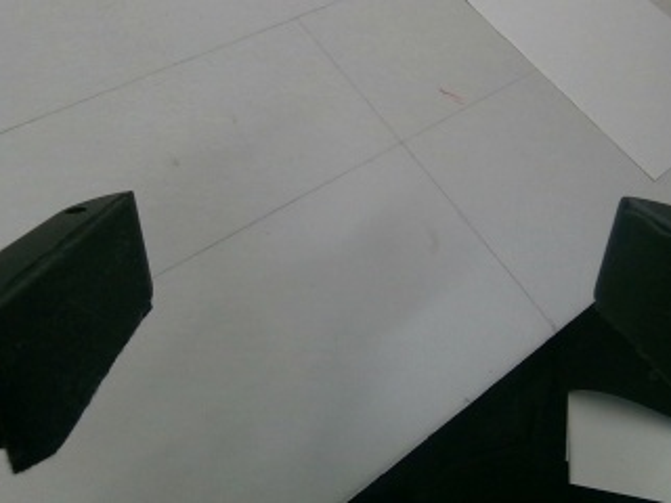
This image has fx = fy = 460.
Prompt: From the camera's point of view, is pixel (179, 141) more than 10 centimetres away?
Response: Yes.

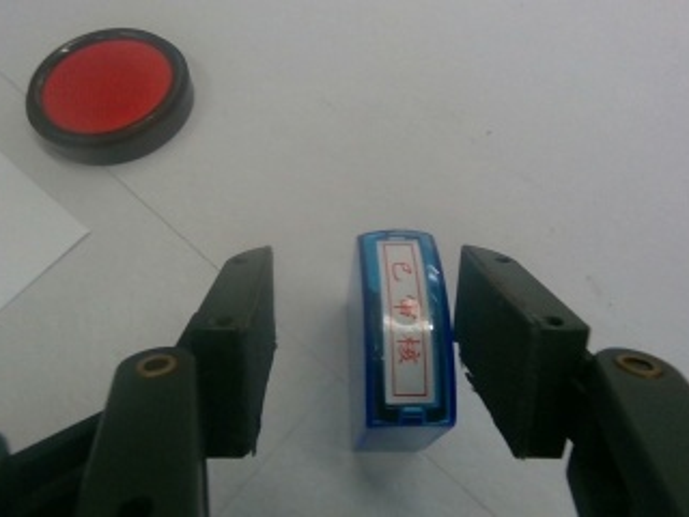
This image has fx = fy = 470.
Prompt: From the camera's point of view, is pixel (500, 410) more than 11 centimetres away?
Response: No.

